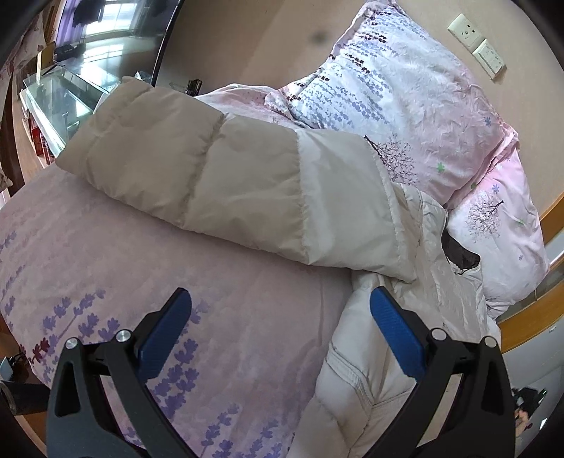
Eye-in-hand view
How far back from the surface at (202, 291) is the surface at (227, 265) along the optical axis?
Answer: 0.020 m.
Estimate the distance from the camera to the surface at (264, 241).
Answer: 0.151 m.
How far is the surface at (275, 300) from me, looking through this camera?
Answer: 0.154 m.
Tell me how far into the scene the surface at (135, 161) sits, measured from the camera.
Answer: 0.127 m.
